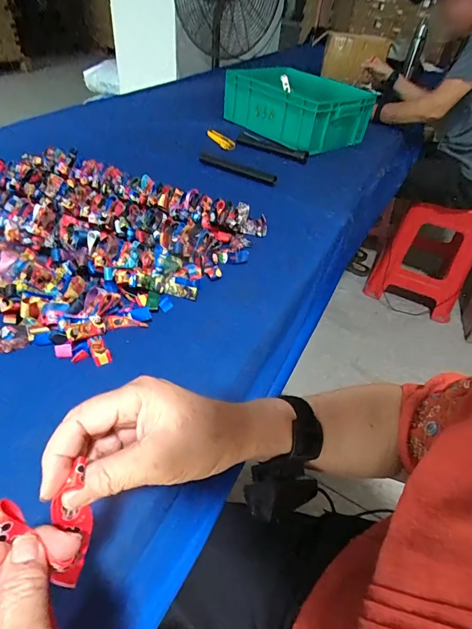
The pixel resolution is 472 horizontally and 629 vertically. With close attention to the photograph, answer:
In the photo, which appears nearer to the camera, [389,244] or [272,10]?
[272,10]

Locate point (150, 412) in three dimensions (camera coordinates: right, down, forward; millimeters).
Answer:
(-58, 66, 252)

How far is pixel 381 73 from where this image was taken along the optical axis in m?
1.604

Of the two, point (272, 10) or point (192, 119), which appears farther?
point (272, 10)

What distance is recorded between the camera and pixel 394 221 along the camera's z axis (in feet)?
7.596

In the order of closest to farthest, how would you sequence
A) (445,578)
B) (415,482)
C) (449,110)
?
(445,578) < (415,482) < (449,110)

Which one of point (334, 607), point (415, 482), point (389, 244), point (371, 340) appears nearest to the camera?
point (415, 482)

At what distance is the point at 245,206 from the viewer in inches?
29.60

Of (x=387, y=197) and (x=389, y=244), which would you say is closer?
(x=387, y=197)

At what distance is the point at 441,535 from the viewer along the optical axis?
0.234 m

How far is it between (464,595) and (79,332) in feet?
1.524

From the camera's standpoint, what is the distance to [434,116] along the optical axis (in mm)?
1253

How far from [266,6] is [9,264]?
1933 mm

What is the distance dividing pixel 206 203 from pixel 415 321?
1.326 m

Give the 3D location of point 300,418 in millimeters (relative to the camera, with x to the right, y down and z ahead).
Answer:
(55, 89, 317)

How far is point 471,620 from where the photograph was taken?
0.667 feet

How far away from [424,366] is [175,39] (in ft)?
6.352

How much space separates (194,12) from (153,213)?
1.541m

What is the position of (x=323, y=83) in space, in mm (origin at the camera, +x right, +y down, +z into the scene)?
(281, -737, 1194)

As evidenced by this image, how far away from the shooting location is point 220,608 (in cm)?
40.3

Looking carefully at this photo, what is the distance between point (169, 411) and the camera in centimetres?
25.3

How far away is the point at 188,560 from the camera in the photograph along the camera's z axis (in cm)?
39.1

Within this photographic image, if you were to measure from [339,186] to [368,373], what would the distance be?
73.4cm
